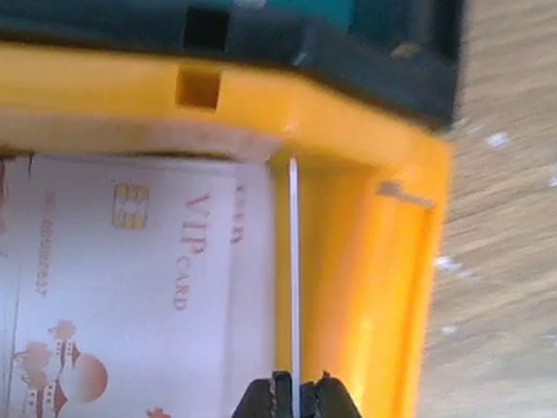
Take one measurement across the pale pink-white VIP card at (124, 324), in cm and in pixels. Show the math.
True size ≈ 5.4 cm
Opposite edges: (18, 317), (225, 332)
Apparent size = √((225 − 18)² + (332 − 317)²) = 208 px
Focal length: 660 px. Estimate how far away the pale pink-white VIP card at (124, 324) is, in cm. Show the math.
Distance = focal length × true size / apparent size = 660 × 5.4 / 208 = 17.1 cm
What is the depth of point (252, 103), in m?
0.107
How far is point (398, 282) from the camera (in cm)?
14.9
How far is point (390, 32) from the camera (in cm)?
14.6
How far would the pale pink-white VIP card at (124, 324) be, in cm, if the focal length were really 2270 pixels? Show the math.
Distance = focal length × true size / apparent size = 2270 × 5.4 / 208 = 58.9 cm
